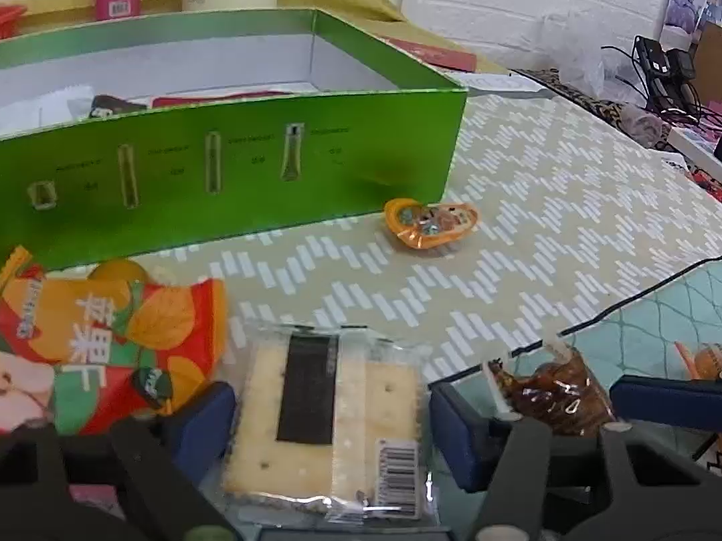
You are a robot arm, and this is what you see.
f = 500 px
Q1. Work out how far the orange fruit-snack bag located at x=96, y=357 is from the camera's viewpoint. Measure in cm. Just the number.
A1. 14.2

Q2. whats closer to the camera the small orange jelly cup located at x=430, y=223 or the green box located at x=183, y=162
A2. green box

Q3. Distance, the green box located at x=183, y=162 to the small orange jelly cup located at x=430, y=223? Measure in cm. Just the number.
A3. 11.8

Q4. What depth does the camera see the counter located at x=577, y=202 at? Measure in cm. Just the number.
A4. 30.6

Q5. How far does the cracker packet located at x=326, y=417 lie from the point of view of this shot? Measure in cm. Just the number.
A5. 13.8

